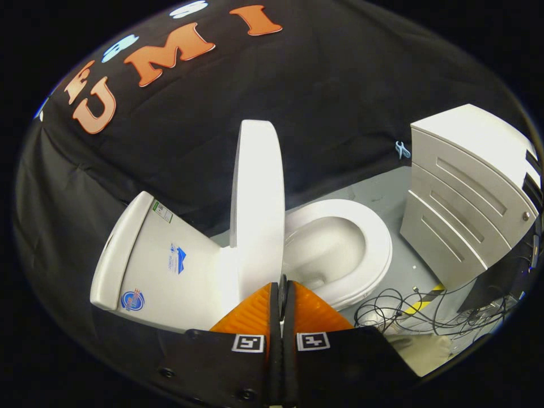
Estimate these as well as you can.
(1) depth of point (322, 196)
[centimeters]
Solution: 147.3 cm
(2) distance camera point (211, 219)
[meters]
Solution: 1.364 m
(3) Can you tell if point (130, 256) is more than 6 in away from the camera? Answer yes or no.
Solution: Yes
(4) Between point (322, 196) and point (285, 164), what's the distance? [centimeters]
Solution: 50.8 cm
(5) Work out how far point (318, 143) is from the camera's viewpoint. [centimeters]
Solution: 107.8 cm
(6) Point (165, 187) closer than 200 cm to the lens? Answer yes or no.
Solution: Yes
